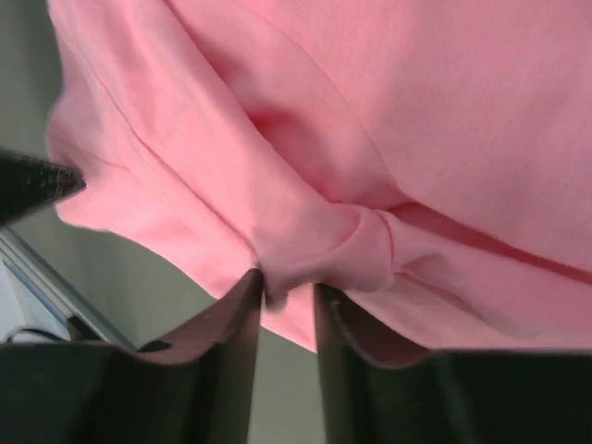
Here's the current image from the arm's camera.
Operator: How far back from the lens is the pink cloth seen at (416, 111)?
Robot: Depth: 99 mm.
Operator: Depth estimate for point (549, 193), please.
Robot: Maybe 88 mm.
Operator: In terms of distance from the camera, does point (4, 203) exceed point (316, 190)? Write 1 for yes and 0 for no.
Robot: 1
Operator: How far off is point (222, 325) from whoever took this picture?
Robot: Its depth is about 87 mm.
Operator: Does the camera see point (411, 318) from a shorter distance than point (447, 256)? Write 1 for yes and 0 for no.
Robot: 0
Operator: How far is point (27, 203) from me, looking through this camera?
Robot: 176 mm from the camera.
